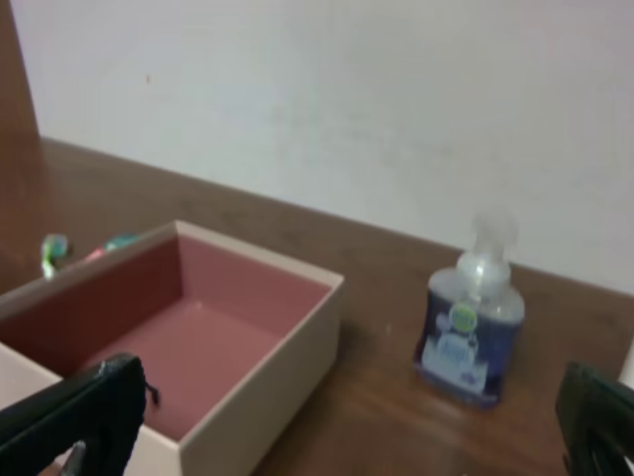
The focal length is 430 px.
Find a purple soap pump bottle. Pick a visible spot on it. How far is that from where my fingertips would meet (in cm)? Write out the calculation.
Where the fingertips would meet: pixel (345, 393), depth: about 9.5 cm
Purple soap pump bottle: pixel (474, 308), depth: about 33.5 cm
Forward = object depth - fingertip depth = 33.5 - 9.5 = 24.0 cm
Right of the fingertips: about 10.1 cm
Down from the fingertips: about 2.2 cm
Distance = sqrt(forward^2 + right^2 + down^2) = sqrt(24.0^2 + 10.1^2 + 2.2^2) = 26.1 cm
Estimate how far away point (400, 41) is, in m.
0.56
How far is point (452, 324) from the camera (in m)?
0.35
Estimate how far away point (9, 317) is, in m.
0.30
